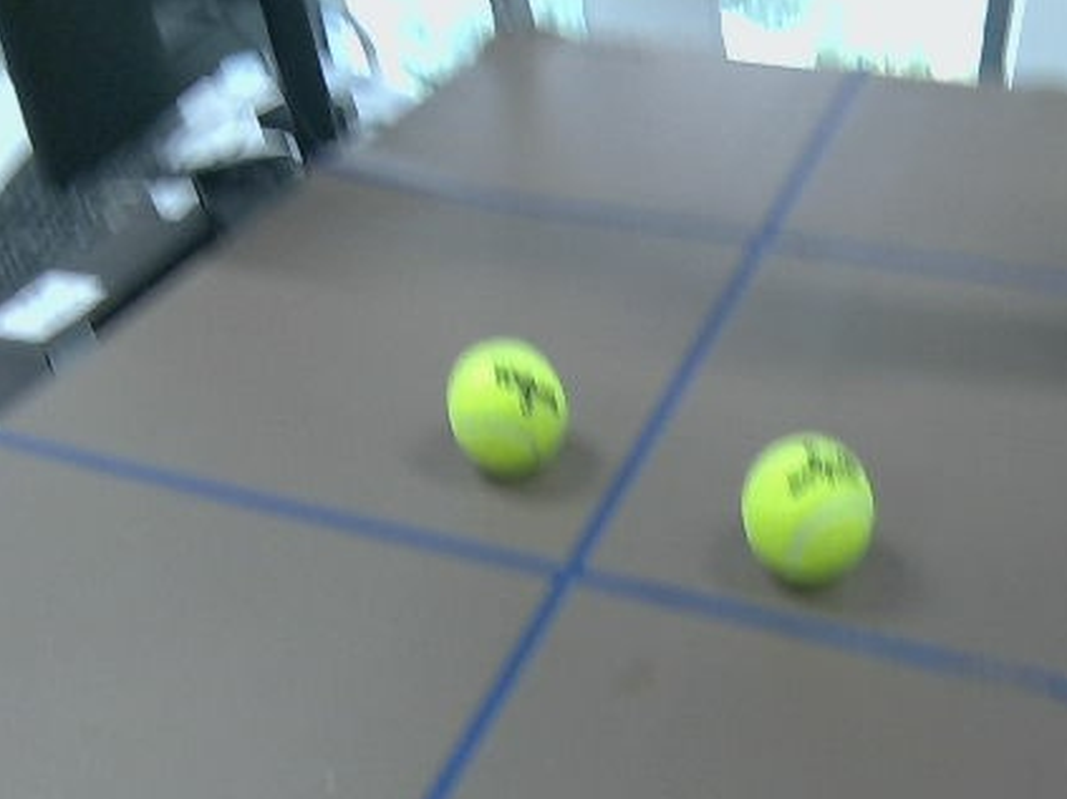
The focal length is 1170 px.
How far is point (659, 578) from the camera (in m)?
0.658
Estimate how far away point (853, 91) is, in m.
1.258
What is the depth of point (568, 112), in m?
1.202
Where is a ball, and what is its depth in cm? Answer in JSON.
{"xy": [808, 492], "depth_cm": 60.8}
